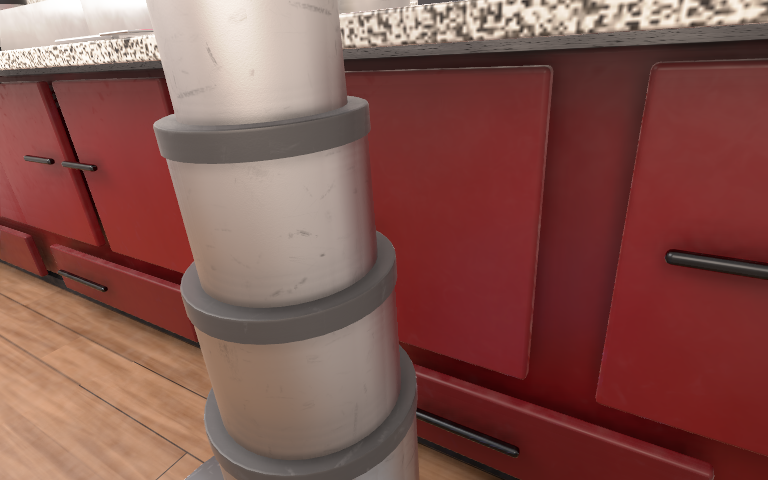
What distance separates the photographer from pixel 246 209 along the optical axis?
226 millimetres

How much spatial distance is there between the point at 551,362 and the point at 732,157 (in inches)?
17.09

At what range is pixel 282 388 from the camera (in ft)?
0.861

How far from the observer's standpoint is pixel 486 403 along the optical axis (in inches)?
32.05

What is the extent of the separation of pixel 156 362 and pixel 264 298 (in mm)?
1351

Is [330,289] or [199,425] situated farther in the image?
[199,425]

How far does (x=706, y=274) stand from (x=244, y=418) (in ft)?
1.814

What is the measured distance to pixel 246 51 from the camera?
0.206 meters

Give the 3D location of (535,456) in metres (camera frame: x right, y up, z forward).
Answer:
(0.272, -0.389, 0.803)

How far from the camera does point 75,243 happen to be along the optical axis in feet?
5.395

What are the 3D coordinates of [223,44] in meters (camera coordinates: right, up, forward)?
(-0.073, 0.089, 0.204)

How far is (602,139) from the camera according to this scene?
603 millimetres

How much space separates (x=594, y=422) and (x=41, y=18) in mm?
1784

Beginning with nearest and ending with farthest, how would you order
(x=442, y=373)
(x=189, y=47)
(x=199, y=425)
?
(x=189, y=47)
(x=442, y=373)
(x=199, y=425)

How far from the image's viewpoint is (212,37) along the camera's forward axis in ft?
0.666

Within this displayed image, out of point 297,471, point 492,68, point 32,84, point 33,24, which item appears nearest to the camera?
point 297,471

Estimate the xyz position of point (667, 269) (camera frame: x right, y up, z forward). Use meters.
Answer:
(0.359, -0.037, 0.565)

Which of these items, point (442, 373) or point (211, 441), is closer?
point (211, 441)

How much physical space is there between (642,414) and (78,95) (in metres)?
1.384

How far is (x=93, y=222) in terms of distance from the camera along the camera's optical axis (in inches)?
54.40

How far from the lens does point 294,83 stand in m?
0.219

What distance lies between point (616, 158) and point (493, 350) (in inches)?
14.15

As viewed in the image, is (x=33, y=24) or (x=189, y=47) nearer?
(x=189, y=47)
